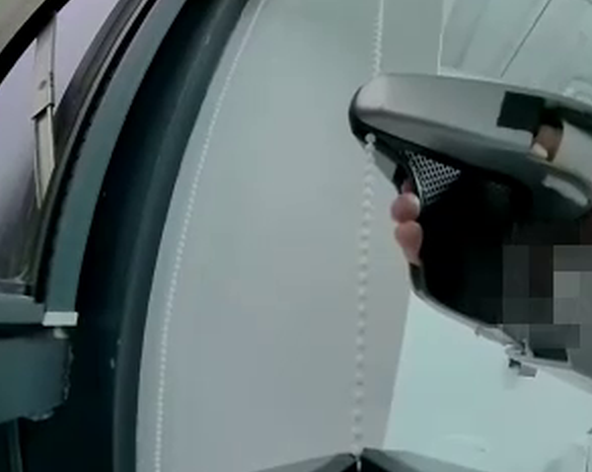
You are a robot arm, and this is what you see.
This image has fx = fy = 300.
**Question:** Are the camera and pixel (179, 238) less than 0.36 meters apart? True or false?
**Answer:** true

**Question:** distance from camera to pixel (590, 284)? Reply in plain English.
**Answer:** The photo places pixel (590, 284) at a depth of 0.080 meters.

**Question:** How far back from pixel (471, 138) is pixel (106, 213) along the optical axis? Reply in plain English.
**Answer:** In this image, pixel (106, 213) is behind pixel (471, 138) by roughly 0.151 meters.

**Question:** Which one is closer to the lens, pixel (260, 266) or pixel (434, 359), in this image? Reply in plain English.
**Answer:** Of pixel (260, 266) and pixel (434, 359), the shallower in depth is pixel (260, 266).

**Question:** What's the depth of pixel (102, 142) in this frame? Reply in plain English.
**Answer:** The scene depth at pixel (102, 142) is 0.239 meters.

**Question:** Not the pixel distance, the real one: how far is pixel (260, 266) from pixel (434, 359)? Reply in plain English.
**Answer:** The estimated distance from pixel (434, 359) to pixel (260, 266) is 1.604 meters.

